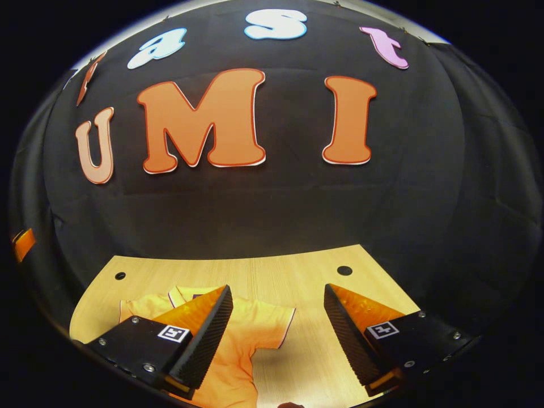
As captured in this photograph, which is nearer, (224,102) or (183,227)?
(224,102)

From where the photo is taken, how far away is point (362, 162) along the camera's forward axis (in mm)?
473

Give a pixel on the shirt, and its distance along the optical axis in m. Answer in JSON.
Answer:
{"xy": [249, 328], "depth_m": 0.331}

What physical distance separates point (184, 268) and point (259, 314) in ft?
1.120

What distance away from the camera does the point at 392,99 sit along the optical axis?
1.223ft

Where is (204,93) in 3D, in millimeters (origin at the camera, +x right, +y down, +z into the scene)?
(-170, -320, 357)

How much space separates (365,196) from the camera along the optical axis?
1.739 feet

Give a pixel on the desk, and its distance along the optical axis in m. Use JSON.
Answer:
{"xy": [306, 271], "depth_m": 0.555}

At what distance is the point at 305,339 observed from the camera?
0.968ft

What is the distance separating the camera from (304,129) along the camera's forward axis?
0.423 meters

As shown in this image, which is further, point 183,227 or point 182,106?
point 183,227

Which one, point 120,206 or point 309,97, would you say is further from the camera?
point 120,206

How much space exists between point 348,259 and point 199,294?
518 mm

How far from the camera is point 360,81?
348mm

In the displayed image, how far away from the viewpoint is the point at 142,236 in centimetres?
55.1

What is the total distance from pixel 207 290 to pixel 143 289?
236 millimetres

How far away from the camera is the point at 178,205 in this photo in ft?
1.668

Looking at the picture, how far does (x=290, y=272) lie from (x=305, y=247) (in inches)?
4.60

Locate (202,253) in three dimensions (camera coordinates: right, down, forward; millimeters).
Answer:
(-252, 200, 604)
